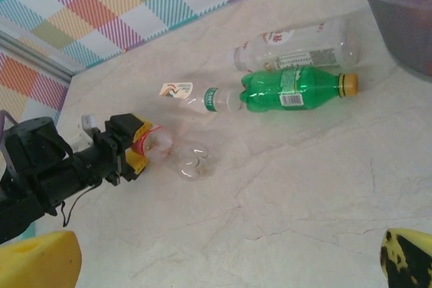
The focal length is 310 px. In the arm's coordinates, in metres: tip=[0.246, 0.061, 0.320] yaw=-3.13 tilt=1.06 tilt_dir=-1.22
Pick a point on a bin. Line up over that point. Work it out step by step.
Bin: at (425, 34)
Going straight down, the gripper lands at: (378, 284)
Gap right in the picture ≈ 0.103 m
Gap up in the picture ≈ 0.200 m
Picture right, in the arm's axes = (cos(yaw), sin(yaw)) = (cos(-3.13), sin(-3.13)) = (-1.000, -0.012)
Picture up, in the arm's axes = (-sin(yaw), cos(yaw)) = (0.012, -1.000)
Move = gap right × picture right + gap up × picture up = 0.103 × (-1.000, -0.012) + 0.200 × (0.012, -1.000) = (-0.101, -0.201) m
New position = tip + move = (0.246, 0.061) + (-0.101, -0.201) = (0.145, -0.140) m
Length of the move = √((-0.101)² + (-0.201)²) = 0.225 m
Lined up before moving (within 0.02 m)? 0.225 ≥ 0.02, so no
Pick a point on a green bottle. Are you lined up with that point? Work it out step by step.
Green bottle: at (295, 87)
Going straight down, the gripper lands at: (378, 284)
Gap right in the picture ≈ -0.041 m
Gap up in the picture ≈ 0.233 m
Picture right, in the arm's axes = (cos(yaw), sin(yaw)) = (cos(-3.13), sin(-3.13)) = (-1.000, -0.012)
Picture up, in the arm's axes = (-sin(yaw), cos(yaw)) = (0.012, -1.000)
Move = gap right × picture right + gap up × picture up = -0.041 × (-1.000, -0.012) + 0.233 × (0.012, -1.000) = (0.044, -0.233) m
New position = tip + move = (0.246, 0.061) + (0.044, -0.233) = (0.290, -0.172) m
Length of the move = √(0.044² + (-0.233)²) = 0.237 m
Lined up (within 0.02 m)? 0.237 ≥ 0.02, so no
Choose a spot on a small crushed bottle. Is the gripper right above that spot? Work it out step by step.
Small crushed bottle: at (193, 94)
Going straight down, the gripper lands at: (378, 284)
Gap right in the picture ≈ -0.216 m
Gap up in the picture ≈ 0.292 m
Picture right, in the arm's axes = (cos(yaw), sin(yaw)) = (cos(-3.13), sin(-3.13)) = (-1.000, -0.012)
Picture up, in the arm's axes = (-sin(yaw), cos(yaw)) = (0.012, -1.000)
Move = gap right × picture right + gap up × picture up = -0.216 × (-1.000, -0.012) + 0.292 × (0.012, -1.000) = (0.220, -0.289) m
New position = tip + move = (0.246, 0.061) + (0.220, -0.289) = (0.466, -0.228) m
Length of the move = √(0.220² + (-0.289)²) = 0.363 m
Lined up (within 0.02 m)? 0.363 ≥ 0.02, so no
